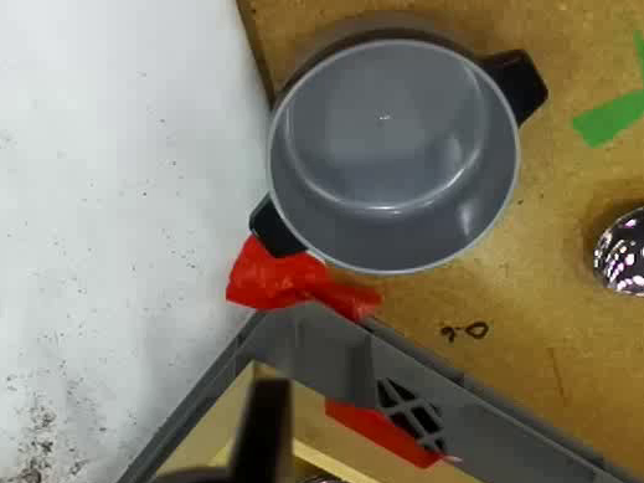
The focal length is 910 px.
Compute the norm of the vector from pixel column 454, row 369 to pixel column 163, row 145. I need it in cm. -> 23.2 centimetres.
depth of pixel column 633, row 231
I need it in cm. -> 50.1 centimetres.
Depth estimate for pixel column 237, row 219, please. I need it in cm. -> 52.2 centimetres.
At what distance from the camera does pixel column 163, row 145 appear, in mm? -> 500 millimetres.
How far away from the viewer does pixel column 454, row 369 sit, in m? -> 0.583 metres.
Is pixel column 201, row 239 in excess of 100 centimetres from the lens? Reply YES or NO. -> NO.
